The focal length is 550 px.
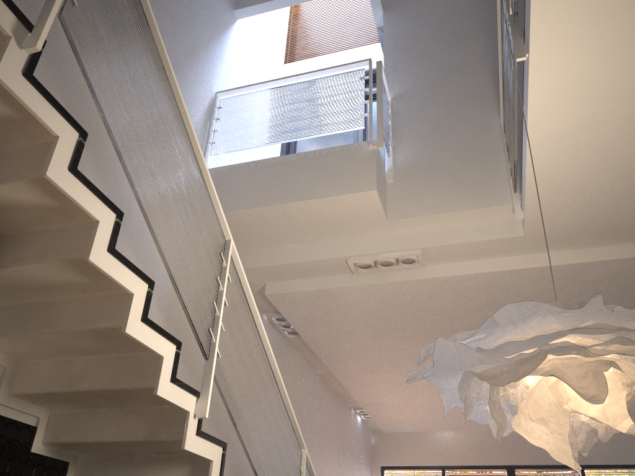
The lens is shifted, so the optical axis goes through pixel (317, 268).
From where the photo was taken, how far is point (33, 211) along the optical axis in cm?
217

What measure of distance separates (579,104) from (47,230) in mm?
2882

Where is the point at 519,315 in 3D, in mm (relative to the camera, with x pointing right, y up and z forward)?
(631, -148, 1711)

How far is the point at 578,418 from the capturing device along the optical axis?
211 cm

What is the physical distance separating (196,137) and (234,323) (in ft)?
3.33

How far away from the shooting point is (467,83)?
5.10 m

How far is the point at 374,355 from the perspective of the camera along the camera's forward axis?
21.5 feet

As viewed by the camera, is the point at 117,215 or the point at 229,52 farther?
the point at 229,52

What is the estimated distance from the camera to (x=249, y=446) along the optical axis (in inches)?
120

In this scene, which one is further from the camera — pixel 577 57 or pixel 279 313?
pixel 279 313

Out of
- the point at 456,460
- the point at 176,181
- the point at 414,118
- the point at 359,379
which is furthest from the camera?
the point at 456,460

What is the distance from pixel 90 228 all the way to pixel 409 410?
23.8 feet

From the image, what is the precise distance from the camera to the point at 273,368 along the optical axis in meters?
3.54

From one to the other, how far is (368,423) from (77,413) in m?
7.74

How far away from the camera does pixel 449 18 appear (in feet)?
18.3

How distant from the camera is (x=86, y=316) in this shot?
237cm

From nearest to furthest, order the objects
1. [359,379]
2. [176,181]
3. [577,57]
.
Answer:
1. [176,181]
2. [577,57]
3. [359,379]

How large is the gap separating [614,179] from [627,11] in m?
1.36

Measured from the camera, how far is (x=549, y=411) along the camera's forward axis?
1.80 metres

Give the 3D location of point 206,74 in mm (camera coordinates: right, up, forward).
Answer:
(-1057, 1845, 5216)

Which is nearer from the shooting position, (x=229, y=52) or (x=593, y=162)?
(x=593, y=162)

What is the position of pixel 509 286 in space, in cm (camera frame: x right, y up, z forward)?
(170, -16, 487)

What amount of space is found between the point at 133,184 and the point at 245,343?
1.22m
